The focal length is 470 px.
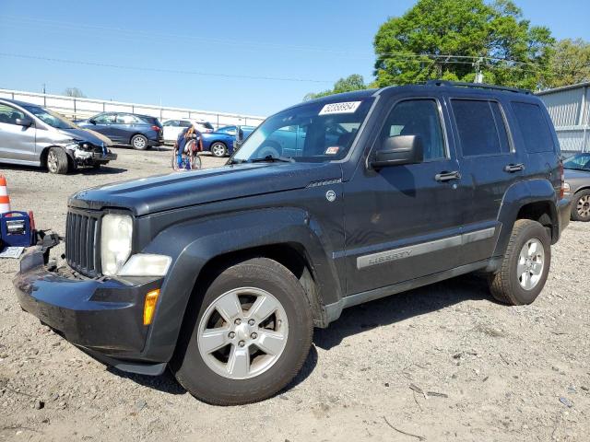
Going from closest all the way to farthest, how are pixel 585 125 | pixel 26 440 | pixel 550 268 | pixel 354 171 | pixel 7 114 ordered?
pixel 26 440
pixel 354 171
pixel 550 268
pixel 7 114
pixel 585 125

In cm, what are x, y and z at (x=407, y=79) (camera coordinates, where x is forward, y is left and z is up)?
(4081, -979, 1227)

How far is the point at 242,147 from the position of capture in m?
4.37

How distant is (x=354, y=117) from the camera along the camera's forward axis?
3.49m

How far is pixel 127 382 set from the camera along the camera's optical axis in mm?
3045

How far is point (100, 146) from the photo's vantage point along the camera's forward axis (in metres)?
12.5

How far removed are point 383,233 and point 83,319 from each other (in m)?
1.98

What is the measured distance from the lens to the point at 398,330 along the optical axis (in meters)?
3.98

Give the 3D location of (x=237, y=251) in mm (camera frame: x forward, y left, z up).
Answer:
(2775, 340, -182)

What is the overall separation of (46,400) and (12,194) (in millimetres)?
7614

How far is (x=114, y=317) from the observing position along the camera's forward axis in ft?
7.79

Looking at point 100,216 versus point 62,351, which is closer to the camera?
point 100,216

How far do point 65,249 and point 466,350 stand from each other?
2.99 metres

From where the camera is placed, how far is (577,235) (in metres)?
8.46

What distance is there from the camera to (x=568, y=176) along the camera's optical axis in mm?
10195

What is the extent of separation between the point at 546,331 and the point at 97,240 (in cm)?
364

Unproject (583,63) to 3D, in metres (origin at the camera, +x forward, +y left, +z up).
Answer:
(50.88, -31.14, 16.99)

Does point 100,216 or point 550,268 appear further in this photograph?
point 550,268

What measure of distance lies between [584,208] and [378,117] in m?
8.75

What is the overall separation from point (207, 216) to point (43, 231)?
399 cm

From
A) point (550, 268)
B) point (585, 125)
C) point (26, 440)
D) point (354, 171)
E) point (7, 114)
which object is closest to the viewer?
point (26, 440)

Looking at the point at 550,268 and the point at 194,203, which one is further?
the point at 550,268

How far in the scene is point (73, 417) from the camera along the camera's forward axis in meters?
2.65
